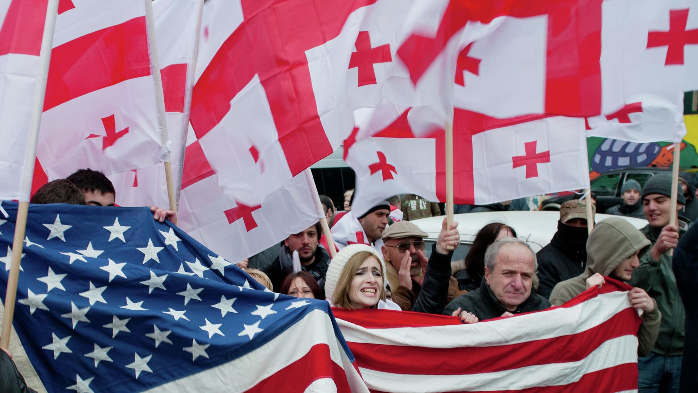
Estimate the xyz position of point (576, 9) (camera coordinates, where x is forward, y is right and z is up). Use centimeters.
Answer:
(423, 137, 112)

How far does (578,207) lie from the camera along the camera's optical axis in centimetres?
518

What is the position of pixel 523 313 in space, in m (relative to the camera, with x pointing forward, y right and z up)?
(3.70, 0.91, -0.61)

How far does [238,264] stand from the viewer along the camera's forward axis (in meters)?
5.46

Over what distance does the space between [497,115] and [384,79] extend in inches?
30.7

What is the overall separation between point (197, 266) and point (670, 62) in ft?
9.72

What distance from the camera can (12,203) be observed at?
3.02 meters

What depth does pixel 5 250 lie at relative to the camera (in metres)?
2.91

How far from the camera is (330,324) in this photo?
10.1ft

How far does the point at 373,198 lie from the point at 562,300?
1.41 meters

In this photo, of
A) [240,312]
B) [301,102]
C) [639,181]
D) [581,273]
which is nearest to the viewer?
[240,312]

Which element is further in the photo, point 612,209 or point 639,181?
point 639,181

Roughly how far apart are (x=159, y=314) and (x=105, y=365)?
300 mm

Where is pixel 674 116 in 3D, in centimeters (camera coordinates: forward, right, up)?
(435, 201, 49)

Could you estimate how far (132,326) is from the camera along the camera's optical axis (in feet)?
9.78

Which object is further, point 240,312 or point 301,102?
point 301,102

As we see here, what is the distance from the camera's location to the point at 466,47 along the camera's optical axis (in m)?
4.32

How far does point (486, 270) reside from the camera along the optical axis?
3.85m

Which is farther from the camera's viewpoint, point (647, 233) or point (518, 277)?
point (647, 233)

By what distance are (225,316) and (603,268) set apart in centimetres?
217

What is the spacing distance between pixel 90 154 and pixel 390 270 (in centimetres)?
225

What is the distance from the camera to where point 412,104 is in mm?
4176

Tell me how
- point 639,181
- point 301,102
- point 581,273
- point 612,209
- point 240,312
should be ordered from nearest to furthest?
1. point 240,312
2. point 301,102
3. point 581,273
4. point 612,209
5. point 639,181
